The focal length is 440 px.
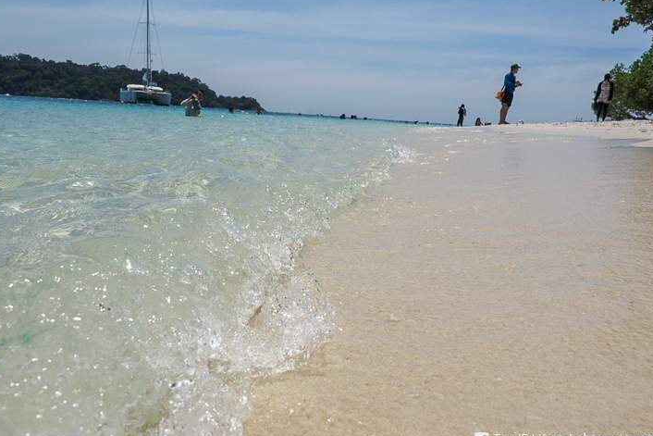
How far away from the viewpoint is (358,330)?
166 centimetres

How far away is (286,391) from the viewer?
1337 mm

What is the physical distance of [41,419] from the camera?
101 centimetres

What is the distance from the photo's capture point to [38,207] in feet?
9.31

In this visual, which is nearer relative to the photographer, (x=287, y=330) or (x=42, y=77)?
(x=287, y=330)

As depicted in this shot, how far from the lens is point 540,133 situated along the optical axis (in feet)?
34.4

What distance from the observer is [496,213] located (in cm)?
310

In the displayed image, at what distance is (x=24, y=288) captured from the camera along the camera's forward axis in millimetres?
1464

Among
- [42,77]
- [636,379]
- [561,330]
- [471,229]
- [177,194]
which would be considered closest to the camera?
[636,379]

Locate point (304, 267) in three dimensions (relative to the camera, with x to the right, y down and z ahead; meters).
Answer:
(-0.12, 0.26, 2.35)

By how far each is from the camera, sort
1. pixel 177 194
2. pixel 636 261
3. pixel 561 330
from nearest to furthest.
pixel 561 330 < pixel 636 261 < pixel 177 194

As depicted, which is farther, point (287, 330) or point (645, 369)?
point (287, 330)

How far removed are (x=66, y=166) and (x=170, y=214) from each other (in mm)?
2994

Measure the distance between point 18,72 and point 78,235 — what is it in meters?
80.6

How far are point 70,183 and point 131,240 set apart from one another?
2222 mm

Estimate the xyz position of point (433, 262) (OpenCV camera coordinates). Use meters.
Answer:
(0.56, 0.23, 2.28)

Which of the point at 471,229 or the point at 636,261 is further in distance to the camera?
the point at 471,229

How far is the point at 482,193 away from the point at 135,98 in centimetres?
6753

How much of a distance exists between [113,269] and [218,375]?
2.04ft

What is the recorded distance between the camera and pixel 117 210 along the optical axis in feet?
9.07

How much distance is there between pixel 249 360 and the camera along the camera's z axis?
147 centimetres

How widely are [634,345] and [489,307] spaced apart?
1.61ft

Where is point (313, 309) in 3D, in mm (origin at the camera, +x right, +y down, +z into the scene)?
(-55, 380, 1814)
